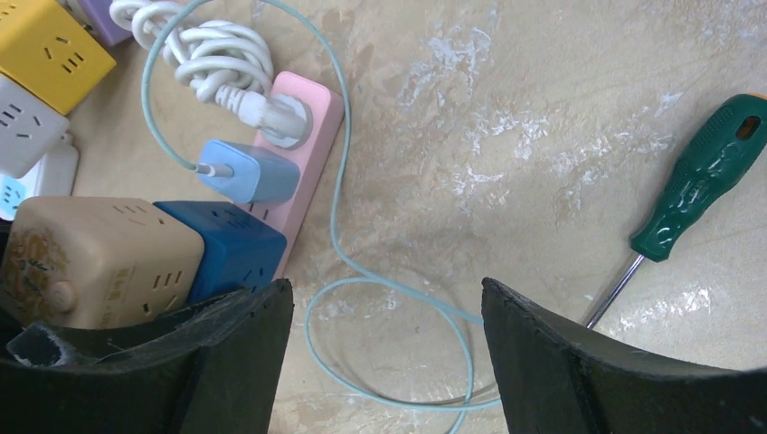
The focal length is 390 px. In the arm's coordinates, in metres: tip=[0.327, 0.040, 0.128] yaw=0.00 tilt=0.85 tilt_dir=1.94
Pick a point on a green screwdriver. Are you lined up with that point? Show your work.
Green screwdriver: at (701, 172)
Going straight down, the gripper lands at: (453, 257)
Error right in the picture ~ 0.125 m
Error up in the picture ~ 0.049 m
Picture right, in the arm's axes = (cos(yaw), sin(yaw)) = (cos(0.00), sin(0.00)) = (1.000, 0.000)
Picture up, in the arm's axes = (-sin(yaw), cos(yaw)) = (0.000, 1.000)
Move = error right * picture right + error up * picture up = 0.125 * (1.000, 0.000) + 0.049 * (0.000, 1.000) = (0.125, 0.049) m
New position = tip + move = (0.327, 0.040) + (0.125, 0.049) = (0.452, 0.089) m
Length of the move = sqrt(0.125**2 + 0.049**2) = 0.134 m
Lined up (within 0.02 m)? 0.134 >= 0.02, so no
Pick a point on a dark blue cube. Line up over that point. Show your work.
Dark blue cube: at (231, 244)
Going straight down, the gripper lands at: (453, 257)
Error right in the picture ~ -0.102 m
Error up in the picture ~ 0.012 m
Picture right, in the arm's axes = (cos(yaw), sin(yaw)) = (cos(0.00), sin(0.00)) = (1.000, 0.000)
Picture up, in the arm's axes = (-sin(yaw), cos(yaw)) = (0.000, 1.000)
Move = error right * picture right + error up * picture up = -0.102 * (1.000, 0.000) + 0.012 * (0.000, 1.000) = (-0.102, 0.012) m
New position = tip + move = (0.327, 0.040) + (-0.102, 0.012) = (0.225, 0.052) m
Length of the move = sqrt((-0.102)**2 + 0.012**2) = 0.103 m
Lined up to begin with (within 0.02 m)? 0.103 >= 0.02, so no
